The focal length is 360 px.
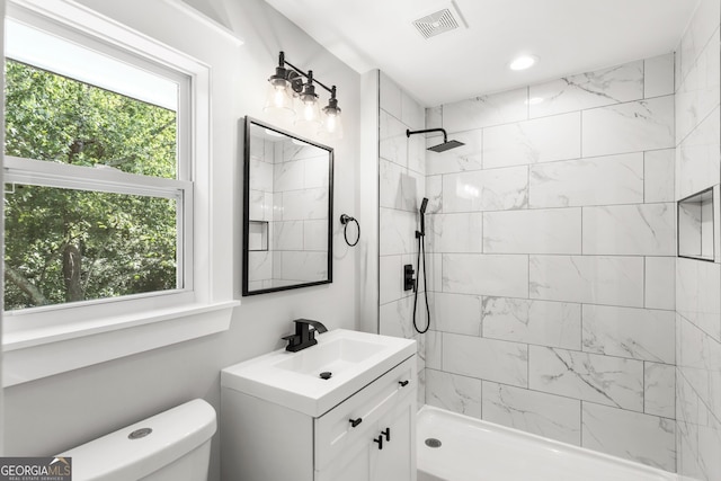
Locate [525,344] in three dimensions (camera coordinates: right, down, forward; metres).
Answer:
(1.11, 0.70, 2.44)

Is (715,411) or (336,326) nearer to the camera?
(715,411)

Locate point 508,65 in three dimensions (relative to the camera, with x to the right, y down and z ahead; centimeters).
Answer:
(90, -106, 220)

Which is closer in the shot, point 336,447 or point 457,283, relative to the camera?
point 336,447

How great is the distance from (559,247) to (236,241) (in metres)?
1.98

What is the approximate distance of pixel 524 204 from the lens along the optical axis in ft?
8.03

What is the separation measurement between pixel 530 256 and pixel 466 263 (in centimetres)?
43

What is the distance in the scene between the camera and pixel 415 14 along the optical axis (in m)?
1.72

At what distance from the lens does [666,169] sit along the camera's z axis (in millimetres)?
2053

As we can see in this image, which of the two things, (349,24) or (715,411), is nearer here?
(715,411)

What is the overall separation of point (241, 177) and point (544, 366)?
2.19m

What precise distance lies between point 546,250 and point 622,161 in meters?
0.67

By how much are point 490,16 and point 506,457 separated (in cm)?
251

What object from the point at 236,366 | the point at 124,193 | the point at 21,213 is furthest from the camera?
the point at 236,366

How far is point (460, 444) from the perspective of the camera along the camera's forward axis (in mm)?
2422

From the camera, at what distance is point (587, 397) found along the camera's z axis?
226cm

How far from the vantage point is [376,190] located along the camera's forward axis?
2.21 meters

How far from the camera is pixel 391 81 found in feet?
7.91

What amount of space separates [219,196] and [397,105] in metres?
1.53

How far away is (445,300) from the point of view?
8.99ft

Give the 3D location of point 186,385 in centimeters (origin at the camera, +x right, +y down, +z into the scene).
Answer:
(-64, 53, 133)

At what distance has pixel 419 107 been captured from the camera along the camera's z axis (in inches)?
110

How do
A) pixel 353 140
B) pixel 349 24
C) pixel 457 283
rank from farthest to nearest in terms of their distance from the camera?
1. pixel 457 283
2. pixel 353 140
3. pixel 349 24
